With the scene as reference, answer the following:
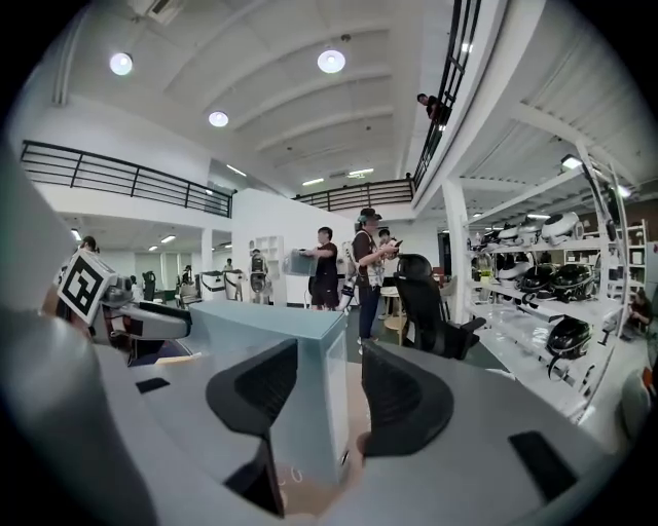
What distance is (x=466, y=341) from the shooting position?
0.823 metres

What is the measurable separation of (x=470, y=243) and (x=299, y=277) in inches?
139.63

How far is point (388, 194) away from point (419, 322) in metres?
4.712

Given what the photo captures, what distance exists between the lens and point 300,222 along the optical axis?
146.25 inches

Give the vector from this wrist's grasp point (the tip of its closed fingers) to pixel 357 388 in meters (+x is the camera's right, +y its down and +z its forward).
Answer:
(0.086, 0.311, 0.275)

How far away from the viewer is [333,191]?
5.169 m

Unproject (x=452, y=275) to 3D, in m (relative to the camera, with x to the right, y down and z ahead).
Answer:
(1.995, 0.182, 2.148)

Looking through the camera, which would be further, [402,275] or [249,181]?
[249,181]

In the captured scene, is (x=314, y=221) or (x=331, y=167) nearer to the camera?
(x=314, y=221)

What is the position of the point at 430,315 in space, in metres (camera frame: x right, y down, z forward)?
(0.643, 0.330, 0.875)

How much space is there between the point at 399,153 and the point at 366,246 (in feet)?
19.671

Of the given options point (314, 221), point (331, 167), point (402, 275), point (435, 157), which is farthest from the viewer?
point (331, 167)

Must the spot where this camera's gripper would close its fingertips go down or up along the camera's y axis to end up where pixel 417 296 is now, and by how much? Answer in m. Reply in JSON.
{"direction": "down", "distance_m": 0.156}

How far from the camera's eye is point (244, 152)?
4.885 meters

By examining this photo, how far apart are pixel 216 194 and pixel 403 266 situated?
20.030ft

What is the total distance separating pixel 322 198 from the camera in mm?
5312

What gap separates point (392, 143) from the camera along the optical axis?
5.277 meters

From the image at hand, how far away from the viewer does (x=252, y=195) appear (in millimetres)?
4139

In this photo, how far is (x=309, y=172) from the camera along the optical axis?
285.34 inches

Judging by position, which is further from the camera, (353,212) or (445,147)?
(353,212)

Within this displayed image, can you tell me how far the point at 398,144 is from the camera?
487.9cm

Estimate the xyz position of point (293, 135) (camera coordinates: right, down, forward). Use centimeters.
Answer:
(-138.9, -491.4, 480.7)

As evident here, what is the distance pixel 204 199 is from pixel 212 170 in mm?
2191

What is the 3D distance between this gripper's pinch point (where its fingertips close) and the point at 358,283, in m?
1.626

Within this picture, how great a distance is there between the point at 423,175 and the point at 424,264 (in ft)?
13.276

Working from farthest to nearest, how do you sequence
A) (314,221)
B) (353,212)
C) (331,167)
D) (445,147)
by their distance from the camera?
1. (331,167)
2. (353,212)
3. (314,221)
4. (445,147)

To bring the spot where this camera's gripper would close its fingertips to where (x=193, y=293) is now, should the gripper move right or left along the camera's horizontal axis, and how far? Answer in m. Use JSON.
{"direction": "left", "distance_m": 3.316}
